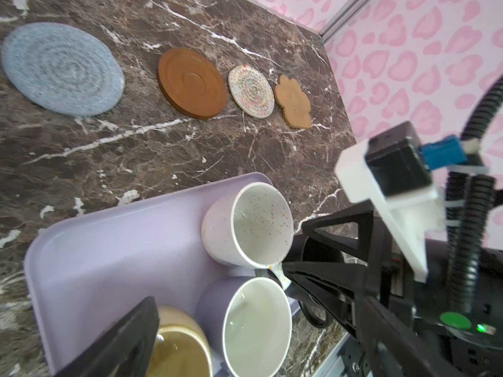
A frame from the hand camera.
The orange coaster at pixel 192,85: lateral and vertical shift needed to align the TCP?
Left: 9.6 centimeters, then up: 7.4 centimeters.
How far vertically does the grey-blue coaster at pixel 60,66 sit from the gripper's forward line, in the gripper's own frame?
Up: 9.6 centimeters.
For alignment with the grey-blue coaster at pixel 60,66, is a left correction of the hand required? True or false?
True.
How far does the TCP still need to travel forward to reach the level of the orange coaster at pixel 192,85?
30.4 centimeters.
